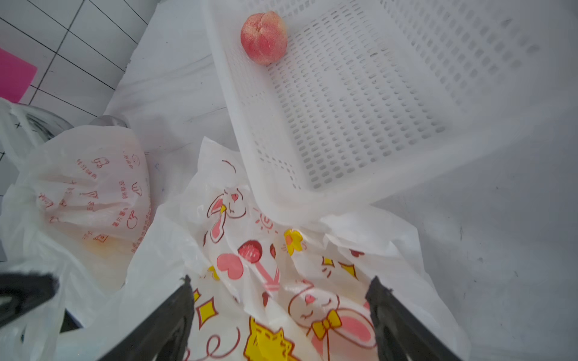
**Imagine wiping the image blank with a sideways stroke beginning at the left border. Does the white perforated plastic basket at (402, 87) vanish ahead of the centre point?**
no

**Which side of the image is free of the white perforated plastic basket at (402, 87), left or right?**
left

